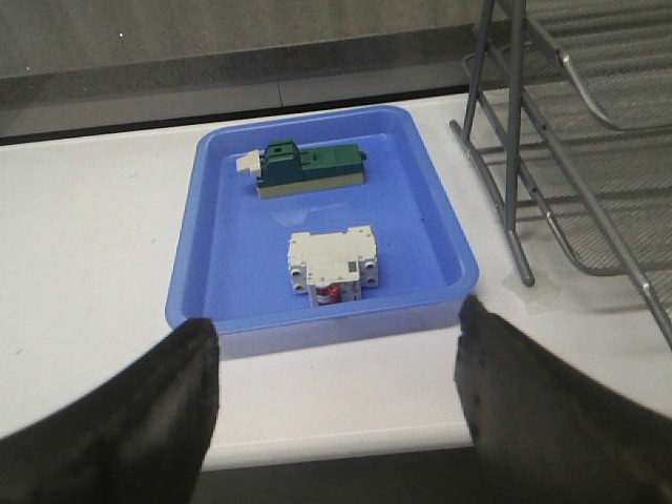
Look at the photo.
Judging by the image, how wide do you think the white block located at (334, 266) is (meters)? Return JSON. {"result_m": 0.073}
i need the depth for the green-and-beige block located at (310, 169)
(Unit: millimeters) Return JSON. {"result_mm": 546}
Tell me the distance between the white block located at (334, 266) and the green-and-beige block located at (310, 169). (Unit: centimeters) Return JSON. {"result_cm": 15.3}
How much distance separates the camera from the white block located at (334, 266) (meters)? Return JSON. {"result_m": 0.428}
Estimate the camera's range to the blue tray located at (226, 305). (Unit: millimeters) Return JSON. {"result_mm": 453}
